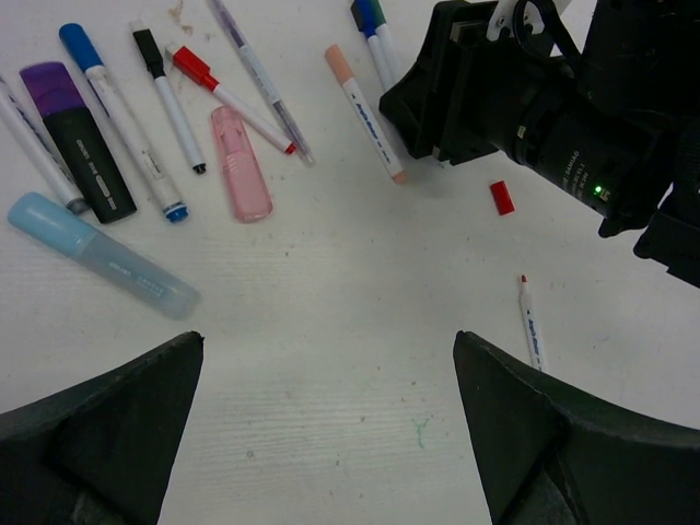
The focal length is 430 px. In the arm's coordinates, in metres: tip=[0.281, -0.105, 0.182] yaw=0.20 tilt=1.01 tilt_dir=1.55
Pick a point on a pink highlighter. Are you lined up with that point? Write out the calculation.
Pink highlighter: pixel (252, 199)
Going straight down, the gripper lands at: (266, 328)
Offset right in the picture ≈ -0.015 m
Offset up in the picture ≈ 0.092 m
Picture right, in the arm's axes = (cos(yaw), sin(yaw)) = (cos(0.20), sin(0.20)) = (0.980, 0.199)
Picture up, in the arm's axes = (-sin(yaw), cos(yaw)) = (-0.199, 0.980)
Move = offset right × picture right + offset up × picture up = -0.015 × (0.980, 0.199) + 0.092 × (-0.199, 0.980) = (-0.033, 0.087) m
Goal = tip + move = (0.281, -0.105) + (-0.033, 0.087) = (0.248, -0.018) m
Distance to move = √((-0.033)² + 0.087²) = 0.093 m
Lined up (within 0.02 m)? 0.093 ≥ 0.02, so no
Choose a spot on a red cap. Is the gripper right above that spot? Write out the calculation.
Red cap: pixel (504, 202)
Going straight down, the gripper lands at: (266, 328)
Offset right in the picture ≈ 0.212 m
Offset up in the picture ≈ 0.113 m
Picture right, in the arm's axes = (cos(yaw), sin(yaw)) = (cos(0.20), sin(0.20)) = (0.980, 0.199)
Picture up, in the arm's axes = (-sin(yaw), cos(yaw)) = (-0.199, 0.980)
Move = offset right × picture right + offset up × picture up = 0.212 × (0.980, 0.199) + 0.113 × (-0.199, 0.980) = (0.185, 0.153) m
Goal = tip + move = (0.281, -0.105) + (0.185, 0.153) = (0.466, 0.048) m
Distance to move = √(0.185² + 0.153²) = 0.240 m
Lined up (within 0.02 m)? 0.240 ≥ 0.02, so no
